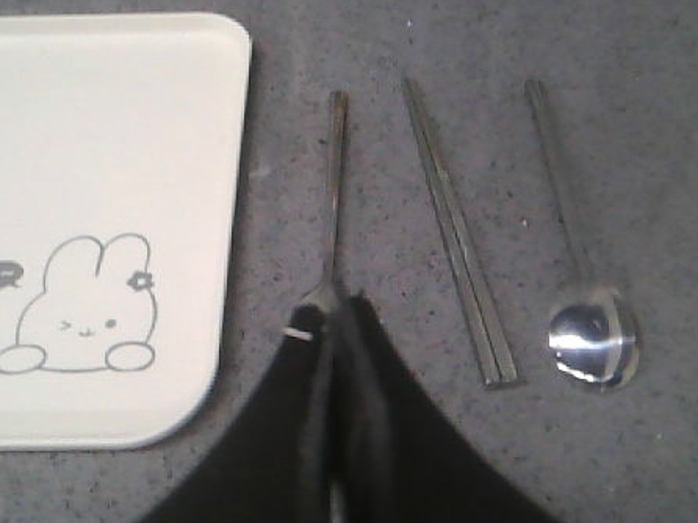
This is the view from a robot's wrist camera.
How far is it, along the gripper's heading, from the fingertips to the chopsticks @ (x=454, y=224) (mm)? No need to be exact. Approx. 233 mm.
How far to the side of the end effector does the chopsticks @ (x=454, y=224) lie (mm)? No need to be exact. Right: 59 mm.
Estimate the straight-line distance from the gripper tips to the spoon @ (x=576, y=248). Answer in mm. No need to be exact. Approx. 266 mm.
How far does the arm still need to advance before the fingertips are even with the fork @ (x=334, y=187) (mm)? No need to be exact. Approx. 258 mm.
